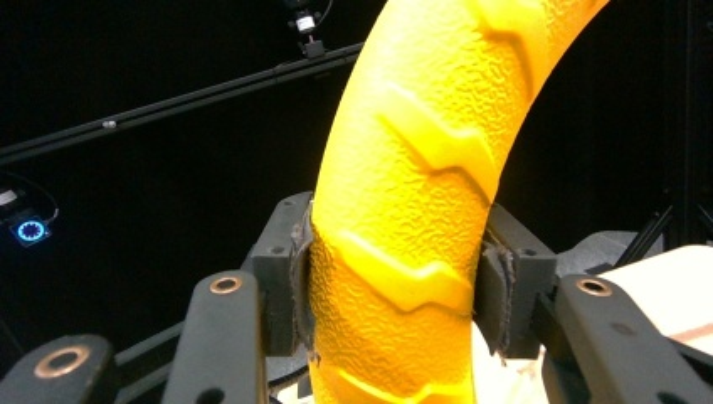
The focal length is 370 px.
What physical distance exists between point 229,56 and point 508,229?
3.307 ft

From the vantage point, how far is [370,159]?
2.80 inches

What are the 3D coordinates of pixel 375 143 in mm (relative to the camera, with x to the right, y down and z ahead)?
(4, -11, 70)

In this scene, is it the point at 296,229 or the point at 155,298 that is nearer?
the point at 296,229

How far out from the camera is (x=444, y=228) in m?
0.07

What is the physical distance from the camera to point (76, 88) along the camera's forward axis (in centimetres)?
91.5

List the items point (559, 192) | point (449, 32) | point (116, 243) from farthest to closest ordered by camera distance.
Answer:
point (559, 192) > point (116, 243) > point (449, 32)

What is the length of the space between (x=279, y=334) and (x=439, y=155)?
0.158 ft

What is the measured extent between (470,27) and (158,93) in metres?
1.05

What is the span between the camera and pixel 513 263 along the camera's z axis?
0.238ft

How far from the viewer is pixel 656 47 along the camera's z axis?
3.550 ft

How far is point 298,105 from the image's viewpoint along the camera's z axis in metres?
1.00

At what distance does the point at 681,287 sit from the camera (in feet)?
1.41

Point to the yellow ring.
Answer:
[412,209]

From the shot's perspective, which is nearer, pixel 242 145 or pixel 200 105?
pixel 200 105

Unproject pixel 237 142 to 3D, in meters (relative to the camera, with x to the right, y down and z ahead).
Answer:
(-0.327, -0.164, 1.013)

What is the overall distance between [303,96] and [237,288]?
3.233 ft

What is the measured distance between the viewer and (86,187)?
1.02 meters
